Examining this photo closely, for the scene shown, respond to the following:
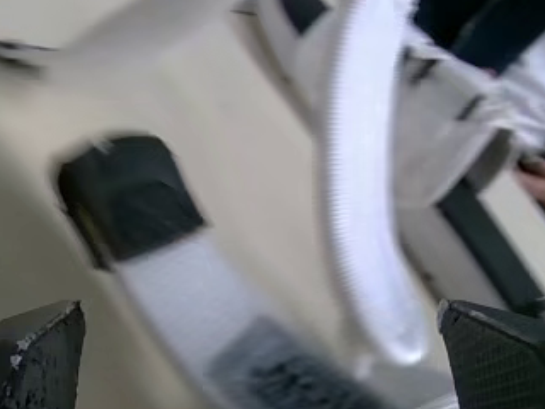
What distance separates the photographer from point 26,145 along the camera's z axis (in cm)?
18.6

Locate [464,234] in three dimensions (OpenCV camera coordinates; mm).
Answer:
(95, 16, 345)

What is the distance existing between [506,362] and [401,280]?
0.045 meters

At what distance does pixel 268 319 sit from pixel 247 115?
0.215 meters

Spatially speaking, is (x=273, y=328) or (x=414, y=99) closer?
(x=273, y=328)

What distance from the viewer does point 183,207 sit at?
0.385 ft

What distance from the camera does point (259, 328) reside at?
0.100 metres

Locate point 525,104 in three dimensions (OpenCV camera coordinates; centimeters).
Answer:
(39.7, -15.5, 112.3)

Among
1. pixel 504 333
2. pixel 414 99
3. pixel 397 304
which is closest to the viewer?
pixel 504 333

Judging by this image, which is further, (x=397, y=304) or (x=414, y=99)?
(x=414, y=99)

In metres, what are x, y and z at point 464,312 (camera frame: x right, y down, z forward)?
(0.026, 0.015, 0.094)

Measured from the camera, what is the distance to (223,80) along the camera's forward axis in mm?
314

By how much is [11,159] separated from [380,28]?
0.104 metres

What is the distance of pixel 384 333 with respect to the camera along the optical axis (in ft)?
0.378

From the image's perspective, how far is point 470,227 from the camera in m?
0.358

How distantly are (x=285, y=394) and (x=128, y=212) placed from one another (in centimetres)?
4.2

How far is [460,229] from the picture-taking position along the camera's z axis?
347mm

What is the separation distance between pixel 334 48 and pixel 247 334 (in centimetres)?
5.3

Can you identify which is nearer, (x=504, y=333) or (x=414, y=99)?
(x=504, y=333)

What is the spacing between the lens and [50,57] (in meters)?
0.210

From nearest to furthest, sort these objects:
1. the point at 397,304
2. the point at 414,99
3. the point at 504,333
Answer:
1. the point at 504,333
2. the point at 397,304
3. the point at 414,99

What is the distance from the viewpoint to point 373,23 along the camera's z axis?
0.129 meters
